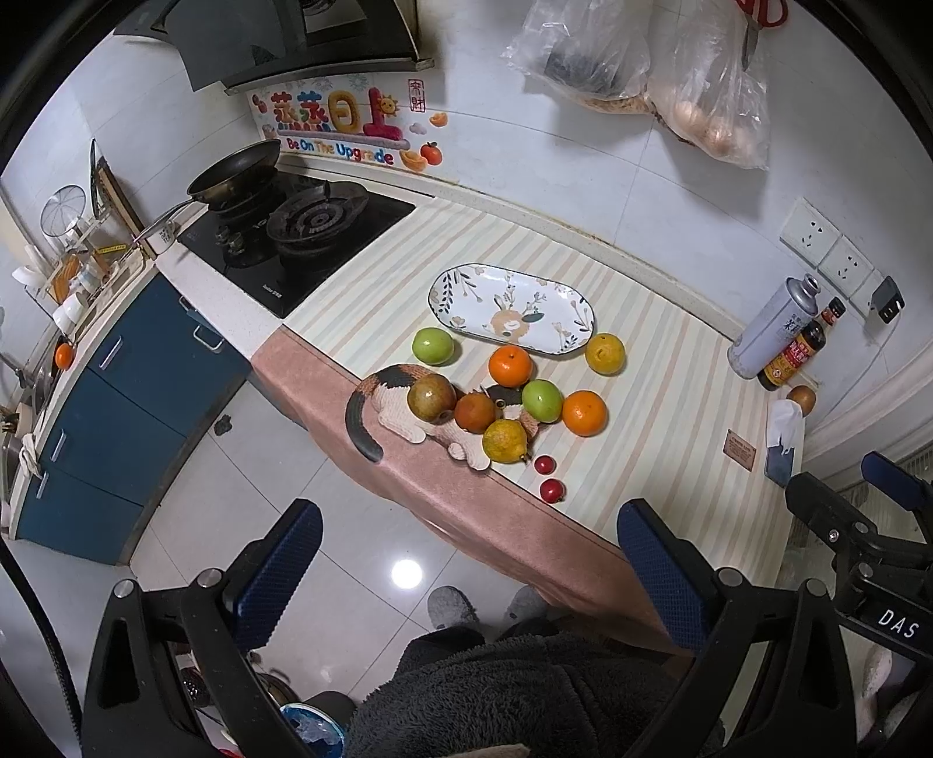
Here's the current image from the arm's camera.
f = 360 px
The green apple near (542, 398) width (cm)?
Roughly 6.4 centimetres.
Compute the depth of the green apple near (542, 398) in camera coordinates. Measure in cm.
47.8 centimetres from the camera.
Please give distance of the pan near (254, 167) from the patterned oval plate near (497, 304). Measure in cm.
roughly 76.7 centimetres
